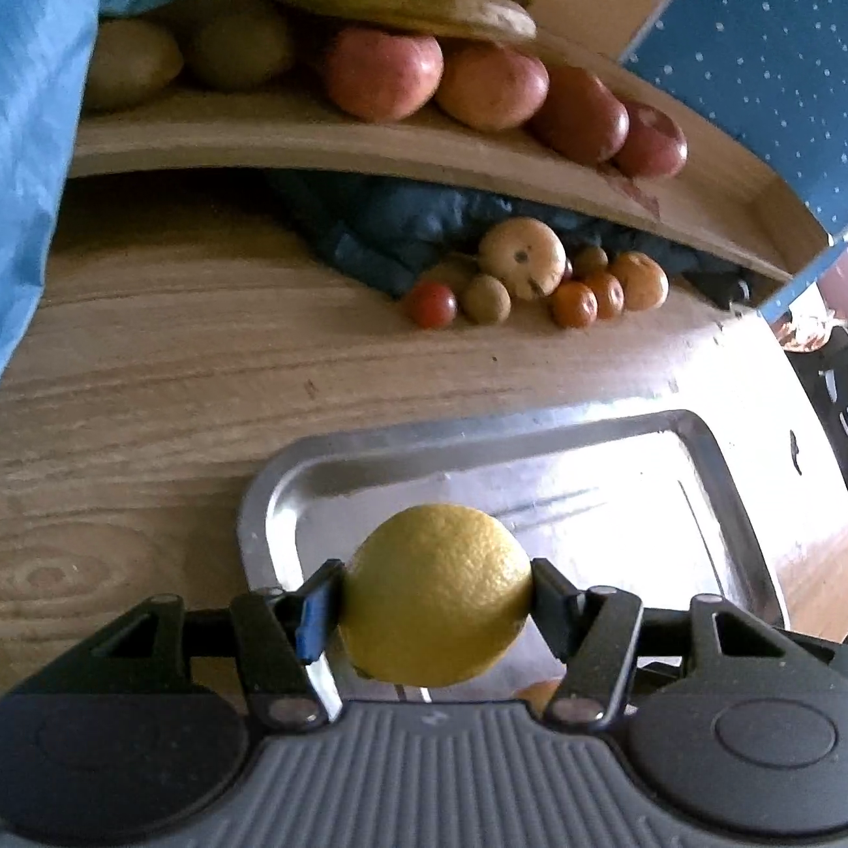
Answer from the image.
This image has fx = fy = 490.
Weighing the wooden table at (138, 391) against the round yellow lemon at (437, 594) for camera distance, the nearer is the round yellow lemon.
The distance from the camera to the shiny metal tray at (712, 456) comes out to 11.4 inches.
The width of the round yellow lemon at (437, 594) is 1.9 inches.
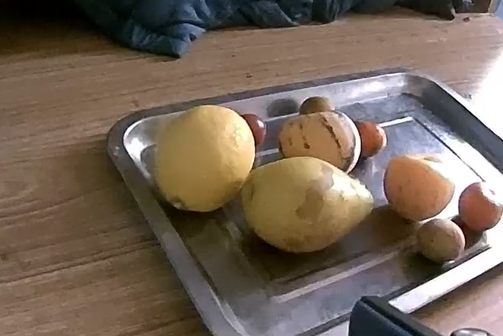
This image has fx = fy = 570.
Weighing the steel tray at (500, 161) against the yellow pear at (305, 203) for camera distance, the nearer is the yellow pear.
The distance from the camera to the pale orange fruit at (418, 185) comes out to 12.3 inches.
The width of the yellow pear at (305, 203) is 2.4 inches.
